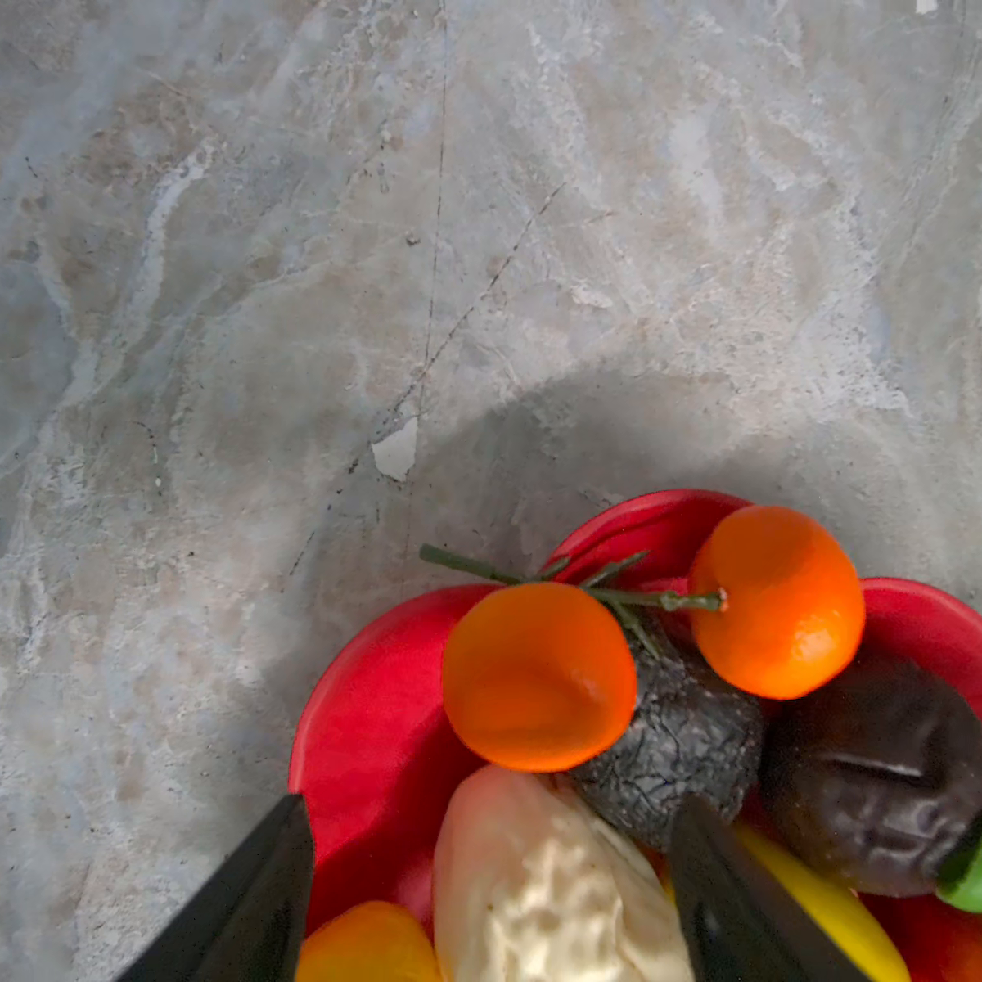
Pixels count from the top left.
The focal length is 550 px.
With the camera held level facing south, which way from centre lies the orange at x=781, y=639, west or east?
west
From the camera's view, which way should the yellow lemon at x=371, y=946 be slid if it is meant to get closer to the orange at x=781, y=639 sideways: right or left?
right
